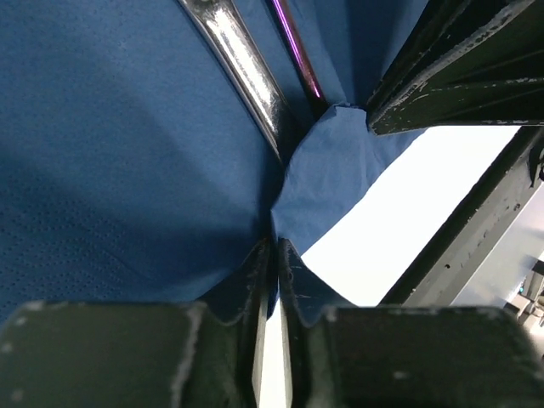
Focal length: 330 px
The estimated depth of point (198,332) from the camera is 4.1 cm.
From point (503,277) to point (371,282) it is 44.4 cm.
Of the pair point (371,282) and point (308,197), the one farther out is point (371,282).
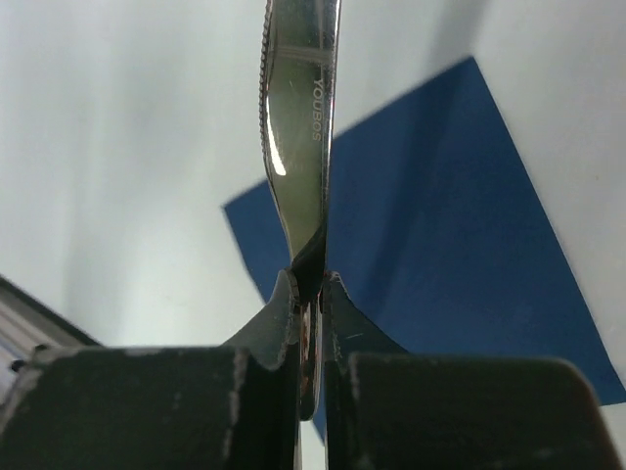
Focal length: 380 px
The estimated depth of point (506,117) from the camera is 20.4 cm.
From point (99,245) to point (33,251) it is 12.8 cm.
Of the pair point (373,270) and point (21,82), the one farther out is point (21,82).
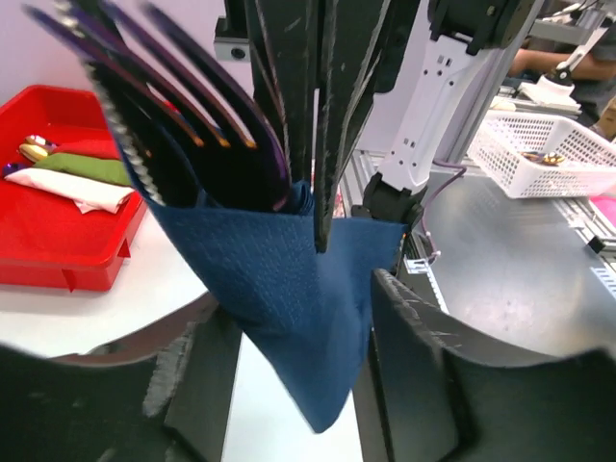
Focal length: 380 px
The estimated depth of point (528,119) from the camera is 101.0 cm.
From point (559,301) to point (83,327) it is 71.9 cm.
Of the pair point (559,301) and point (172,437), the one farther out is point (559,301).
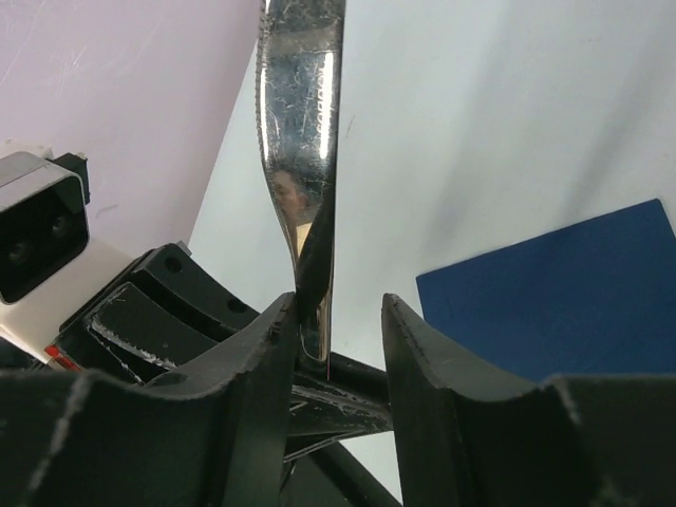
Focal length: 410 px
The estimated depth of point (443,315) from the camera is 38.1 cm.
From point (398,180) to point (352,391) it is 29.9 cm.
Of the pair point (352,391) and point (538,82), the one farther out is point (538,82).
